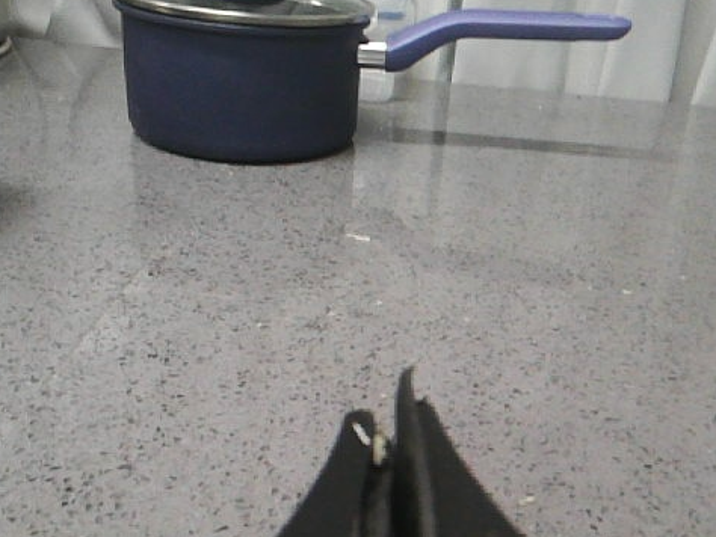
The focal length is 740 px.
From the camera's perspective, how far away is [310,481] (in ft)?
0.740

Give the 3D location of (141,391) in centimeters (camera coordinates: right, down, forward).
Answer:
(-7.4, 4.2, 25.9)

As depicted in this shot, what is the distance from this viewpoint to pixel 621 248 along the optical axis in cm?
39.6

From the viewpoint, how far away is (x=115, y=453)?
0.232 m

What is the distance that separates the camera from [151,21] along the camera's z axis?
1.436 feet

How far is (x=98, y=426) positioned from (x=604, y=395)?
0.177 m

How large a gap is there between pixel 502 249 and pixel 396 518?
30.0 centimetres

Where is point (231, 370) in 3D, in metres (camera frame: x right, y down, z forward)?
(-0.046, 0.037, 0.273)

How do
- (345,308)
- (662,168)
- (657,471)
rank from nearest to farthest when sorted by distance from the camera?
1. (657,471)
2. (345,308)
3. (662,168)

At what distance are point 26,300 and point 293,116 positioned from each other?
0.693ft

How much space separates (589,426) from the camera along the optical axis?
25.7 centimetres

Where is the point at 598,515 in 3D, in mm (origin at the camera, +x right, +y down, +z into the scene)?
(71, 73, 220)

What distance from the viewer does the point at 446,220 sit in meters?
0.414

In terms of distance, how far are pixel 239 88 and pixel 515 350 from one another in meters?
0.242

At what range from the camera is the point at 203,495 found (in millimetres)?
218

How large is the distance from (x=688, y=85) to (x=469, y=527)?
2.435 feet

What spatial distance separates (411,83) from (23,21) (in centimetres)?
41.2

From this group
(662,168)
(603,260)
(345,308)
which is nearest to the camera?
(345,308)

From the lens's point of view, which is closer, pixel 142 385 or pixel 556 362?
pixel 142 385

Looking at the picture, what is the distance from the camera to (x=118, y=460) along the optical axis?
22.9 cm

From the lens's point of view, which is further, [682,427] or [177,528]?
[682,427]

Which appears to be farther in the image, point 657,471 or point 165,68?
point 165,68

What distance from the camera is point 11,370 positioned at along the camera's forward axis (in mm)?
266
